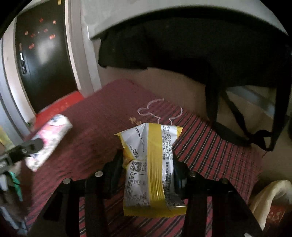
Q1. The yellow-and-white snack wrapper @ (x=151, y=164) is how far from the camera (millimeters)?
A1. about 86 millimeters

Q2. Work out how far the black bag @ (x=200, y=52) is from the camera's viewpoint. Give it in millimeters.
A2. about 168 millimeters

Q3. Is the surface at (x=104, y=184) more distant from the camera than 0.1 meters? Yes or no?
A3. no

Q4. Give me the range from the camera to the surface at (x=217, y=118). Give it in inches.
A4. about 9.3 inches

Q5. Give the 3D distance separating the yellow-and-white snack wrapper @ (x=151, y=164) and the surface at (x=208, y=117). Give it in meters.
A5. about 0.216 meters

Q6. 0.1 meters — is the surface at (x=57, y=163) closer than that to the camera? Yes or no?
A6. no

